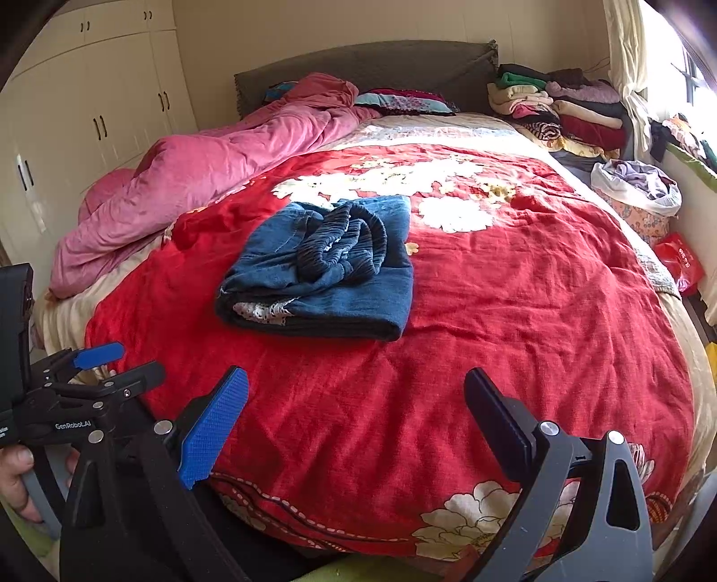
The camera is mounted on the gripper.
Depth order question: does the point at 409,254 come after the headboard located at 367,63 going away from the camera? No
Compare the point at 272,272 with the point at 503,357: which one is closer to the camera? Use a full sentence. Out of the point at 272,272 and the point at 503,357, closest to the camera is the point at 503,357.
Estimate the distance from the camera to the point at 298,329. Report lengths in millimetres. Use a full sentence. The range from the camera to the point at 298,329 is 248mm.
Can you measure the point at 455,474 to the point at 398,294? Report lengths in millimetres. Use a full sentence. The vector from the point at 455,474 to the point at 398,294 has a length of 158mm.
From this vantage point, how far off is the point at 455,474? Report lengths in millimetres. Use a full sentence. The camera sees the point at 455,474 at a depth of 151mm.
